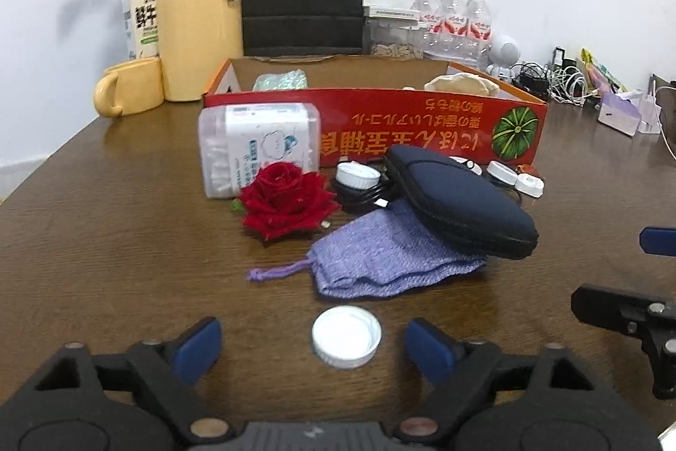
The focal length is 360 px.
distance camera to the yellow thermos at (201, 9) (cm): 43.2
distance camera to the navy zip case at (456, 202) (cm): 16.6
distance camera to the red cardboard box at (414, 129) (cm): 29.0
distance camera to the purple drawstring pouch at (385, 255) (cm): 18.3
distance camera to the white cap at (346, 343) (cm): 14.9
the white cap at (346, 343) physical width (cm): 3.0
